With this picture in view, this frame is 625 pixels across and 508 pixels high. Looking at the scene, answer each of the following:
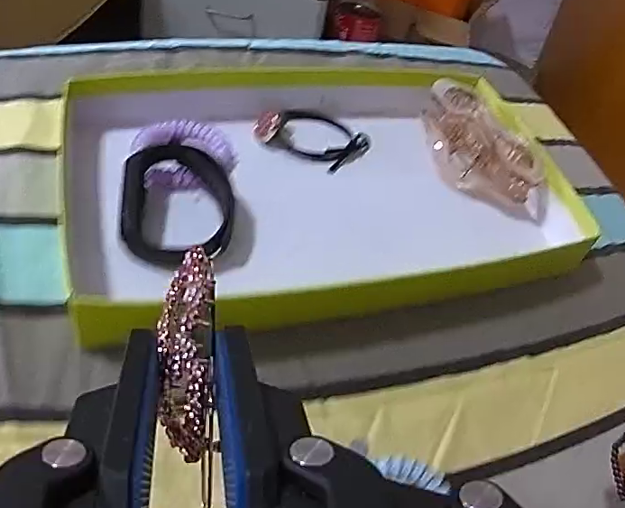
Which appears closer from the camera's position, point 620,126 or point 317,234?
point 317,234

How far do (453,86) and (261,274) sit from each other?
186 millimetres

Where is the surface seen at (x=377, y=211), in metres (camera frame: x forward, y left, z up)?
(0.305, -0.036, 0.023)

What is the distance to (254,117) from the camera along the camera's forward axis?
1.085ft

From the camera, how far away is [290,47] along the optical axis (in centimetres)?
40.0

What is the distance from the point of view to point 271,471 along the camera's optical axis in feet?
0.26

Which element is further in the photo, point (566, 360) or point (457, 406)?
point (566, 360)

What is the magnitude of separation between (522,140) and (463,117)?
43mm

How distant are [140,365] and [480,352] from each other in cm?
19.9

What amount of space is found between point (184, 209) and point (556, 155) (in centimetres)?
28.6

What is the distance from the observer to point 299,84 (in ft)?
1.08

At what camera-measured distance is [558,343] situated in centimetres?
27.8

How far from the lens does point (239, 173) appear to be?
297mm

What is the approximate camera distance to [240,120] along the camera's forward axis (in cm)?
32.7

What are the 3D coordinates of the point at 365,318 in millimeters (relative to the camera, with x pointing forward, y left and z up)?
(259, -25, -30)

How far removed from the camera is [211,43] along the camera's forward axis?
0.38 m

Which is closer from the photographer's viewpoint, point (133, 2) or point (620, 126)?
point (620, 126)

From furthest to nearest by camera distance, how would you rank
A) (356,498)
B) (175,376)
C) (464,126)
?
(464,126) → (175,376) → (356,498)

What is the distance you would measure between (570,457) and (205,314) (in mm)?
205

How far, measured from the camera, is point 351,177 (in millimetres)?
318

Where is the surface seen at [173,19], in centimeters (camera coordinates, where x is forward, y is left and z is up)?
(106.7, 27.9, 49.4)

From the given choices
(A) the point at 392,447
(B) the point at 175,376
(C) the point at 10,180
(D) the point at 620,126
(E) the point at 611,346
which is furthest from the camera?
(D) the point at 620,126

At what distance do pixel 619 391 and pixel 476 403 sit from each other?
97mm
